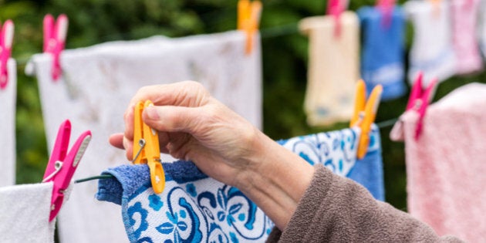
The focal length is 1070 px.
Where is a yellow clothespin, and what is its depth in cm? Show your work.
Pixel: (147, 147)
Edge pixels: (136, 103), (159, 193)
Size in pixels = sqrt((159 - 136)^2 + (193 - 103)^2) = 93 px
Physical size: about 7.6 cm
Distance from the camera = focal length * physical size / size in pixels = 1070 * 7.6 / 93 = 87.4 cm
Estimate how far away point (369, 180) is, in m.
1.094
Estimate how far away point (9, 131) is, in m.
1.149
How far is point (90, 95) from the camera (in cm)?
123.6
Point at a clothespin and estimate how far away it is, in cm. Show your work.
Pixel: (64, 163)
Edge pixels: (49, 221), (70, 123)
Size in pixels = sqrt((70 - 49)^2 + (221 - 123)^2) = 100 px
Physical size: about 7.9 cm
Distance from the camera = focal length * physical size / size in pixels = 1070 * 7.9 / 100 = 84.5 cm
